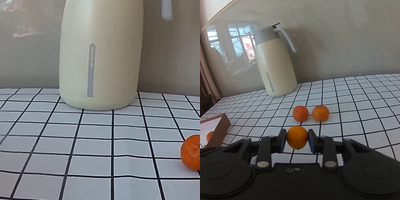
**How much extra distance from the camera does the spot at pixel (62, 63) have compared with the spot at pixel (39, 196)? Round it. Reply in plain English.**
0.19 meters farther.

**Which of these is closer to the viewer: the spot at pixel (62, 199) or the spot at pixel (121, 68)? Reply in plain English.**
The spot at pixel (62, 199) is closest.

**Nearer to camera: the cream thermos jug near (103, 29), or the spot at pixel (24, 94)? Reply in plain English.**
The cream thermos jug near (103, 29) is closer.

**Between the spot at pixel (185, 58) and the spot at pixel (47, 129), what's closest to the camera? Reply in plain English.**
Pretty sure it's the spot at pixel (47, 129).

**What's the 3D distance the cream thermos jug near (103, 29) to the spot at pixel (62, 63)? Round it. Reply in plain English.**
approx 0.09 meters

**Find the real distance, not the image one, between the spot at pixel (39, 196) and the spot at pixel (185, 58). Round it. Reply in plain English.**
Close to 0.40 meters.

